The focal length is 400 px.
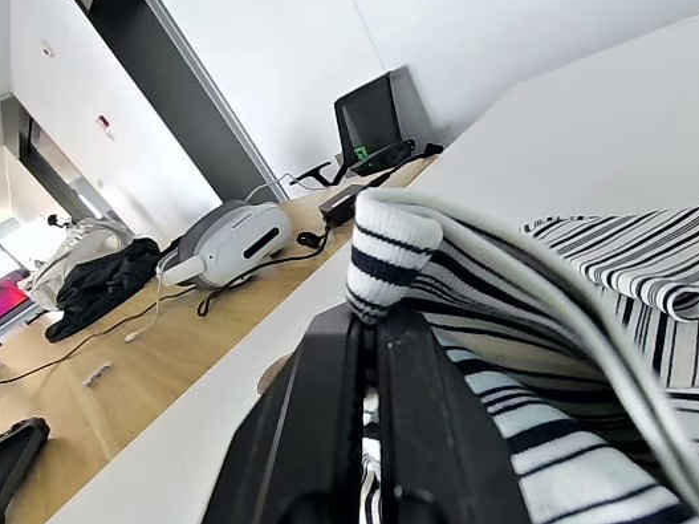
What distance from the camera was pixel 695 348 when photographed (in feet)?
0.548

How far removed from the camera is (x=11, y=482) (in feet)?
1.331

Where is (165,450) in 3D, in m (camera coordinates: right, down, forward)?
(-0.150, 0.154, 0.331)

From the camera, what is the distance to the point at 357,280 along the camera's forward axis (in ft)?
0.264

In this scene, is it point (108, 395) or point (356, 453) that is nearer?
point (356, 453)

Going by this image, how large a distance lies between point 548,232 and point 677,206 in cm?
8.0

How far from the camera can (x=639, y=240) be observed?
9.46 inches

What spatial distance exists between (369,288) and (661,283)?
201 mm

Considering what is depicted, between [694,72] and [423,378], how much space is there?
0.570 m

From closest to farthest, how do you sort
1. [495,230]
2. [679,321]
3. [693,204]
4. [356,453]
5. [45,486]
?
[356,453], [495,230], [679,321], [693,204], [45,486]

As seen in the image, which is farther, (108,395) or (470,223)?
(108,395)

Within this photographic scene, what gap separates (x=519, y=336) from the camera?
95mm

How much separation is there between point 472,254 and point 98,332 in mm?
974

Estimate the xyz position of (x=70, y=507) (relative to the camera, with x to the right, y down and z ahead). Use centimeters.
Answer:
(-22.7, 20.1, 33.1)

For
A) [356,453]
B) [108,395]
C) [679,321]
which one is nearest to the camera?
[356,453]

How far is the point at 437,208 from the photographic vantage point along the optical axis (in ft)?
0.272

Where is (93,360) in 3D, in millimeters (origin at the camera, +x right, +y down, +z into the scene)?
(-434, 169, 711)

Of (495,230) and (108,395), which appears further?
(108,395)

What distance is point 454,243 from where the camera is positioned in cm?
8.4

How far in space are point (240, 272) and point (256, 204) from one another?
12.5cm

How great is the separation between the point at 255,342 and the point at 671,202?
1.231ft

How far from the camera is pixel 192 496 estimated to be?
0.868ft

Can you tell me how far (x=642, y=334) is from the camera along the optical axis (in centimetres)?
18.6
